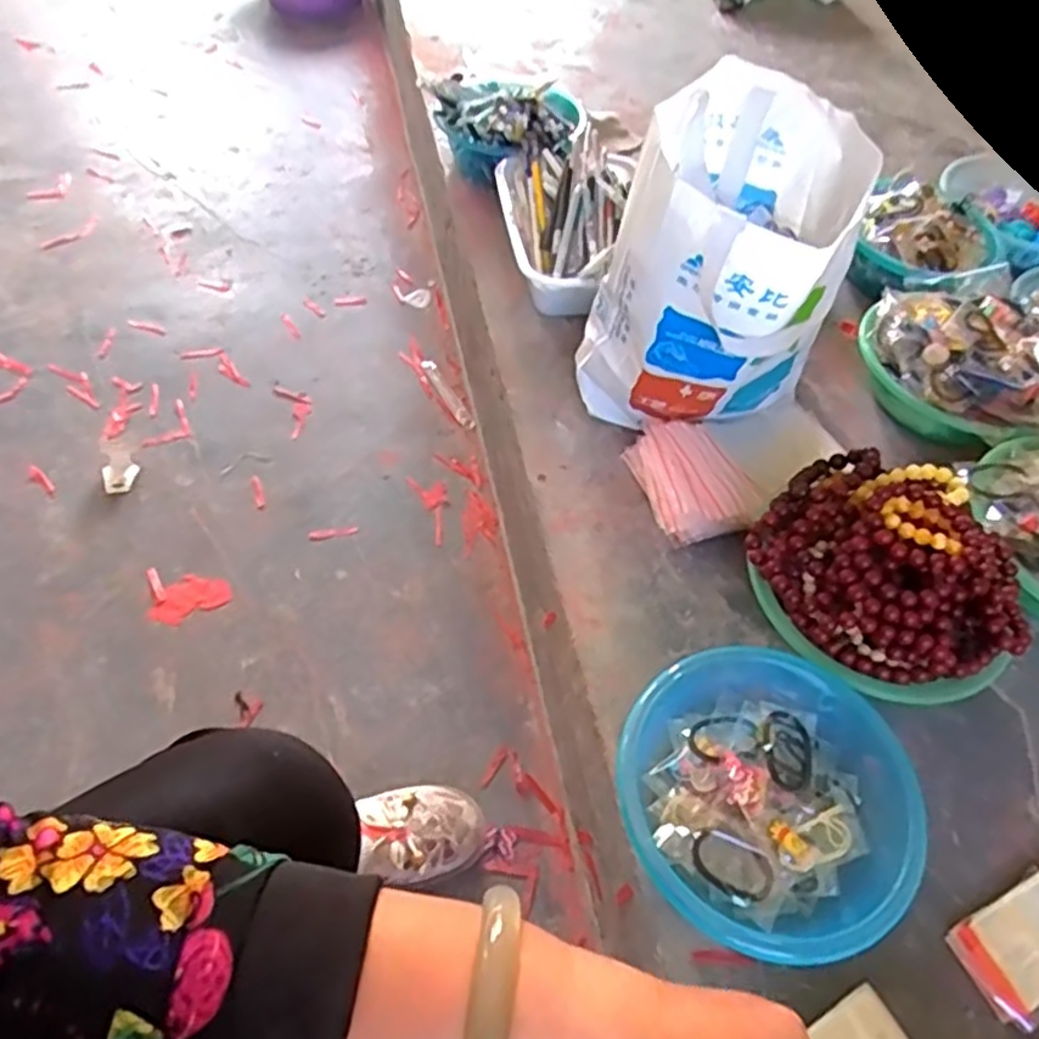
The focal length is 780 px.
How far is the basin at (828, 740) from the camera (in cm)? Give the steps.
Edges: (770, 649), (770, 964)
Actual size ≈ 25.0 cm
Size in the image = 964 − 649 = 315 px
Depth = focal length × actual size / size in the image = 780 × 25.0 / 315 = 61.9 cm
